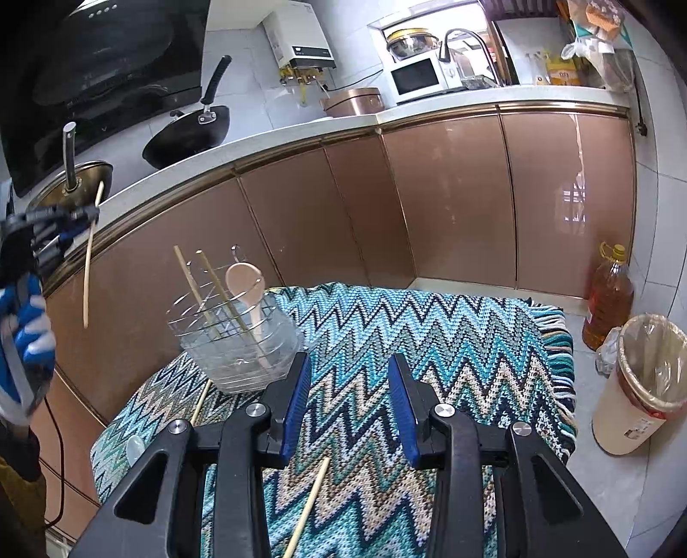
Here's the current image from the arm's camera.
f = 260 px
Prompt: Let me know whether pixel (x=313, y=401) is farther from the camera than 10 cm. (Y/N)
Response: Y

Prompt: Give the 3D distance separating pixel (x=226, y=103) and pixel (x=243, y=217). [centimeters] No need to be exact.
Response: 87

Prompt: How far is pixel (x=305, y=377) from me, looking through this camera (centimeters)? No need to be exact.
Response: 10

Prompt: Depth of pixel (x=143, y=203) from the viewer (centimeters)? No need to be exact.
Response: 37

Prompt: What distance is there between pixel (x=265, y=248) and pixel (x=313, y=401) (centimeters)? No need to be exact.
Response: 43

